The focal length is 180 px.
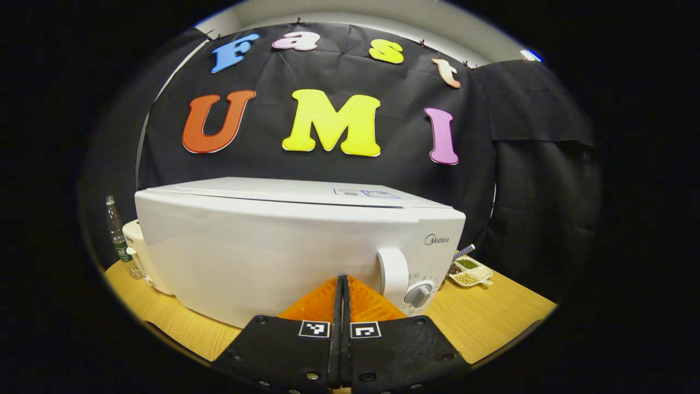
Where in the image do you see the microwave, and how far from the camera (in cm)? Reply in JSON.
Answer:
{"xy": [284, 247], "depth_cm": 12.6}

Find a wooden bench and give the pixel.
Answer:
(492, 312)

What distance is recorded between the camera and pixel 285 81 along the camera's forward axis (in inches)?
19.41

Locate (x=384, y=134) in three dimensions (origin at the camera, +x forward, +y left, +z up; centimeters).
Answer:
(57.5, -13.3, 25.8)

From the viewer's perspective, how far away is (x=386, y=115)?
571mm

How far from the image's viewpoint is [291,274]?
0.431ft

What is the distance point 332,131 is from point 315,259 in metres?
0.519

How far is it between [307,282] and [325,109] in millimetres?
593

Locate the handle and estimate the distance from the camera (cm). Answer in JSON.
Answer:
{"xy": [392, 271], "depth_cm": 12.0}

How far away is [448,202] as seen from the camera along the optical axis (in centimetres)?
64.4

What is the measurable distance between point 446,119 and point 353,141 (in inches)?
17.88

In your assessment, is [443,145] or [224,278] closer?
[224,278]

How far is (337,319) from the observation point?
77 millimetres

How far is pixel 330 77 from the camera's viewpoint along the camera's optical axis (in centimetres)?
52.7

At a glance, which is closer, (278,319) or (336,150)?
(278,319)

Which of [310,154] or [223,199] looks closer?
[223,199]

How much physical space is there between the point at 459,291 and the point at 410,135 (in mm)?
599

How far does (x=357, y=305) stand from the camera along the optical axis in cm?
9.5

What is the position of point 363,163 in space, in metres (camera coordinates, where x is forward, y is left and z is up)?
(0.572, -0.056, 0.132)

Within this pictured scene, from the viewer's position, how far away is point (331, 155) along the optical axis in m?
0.553
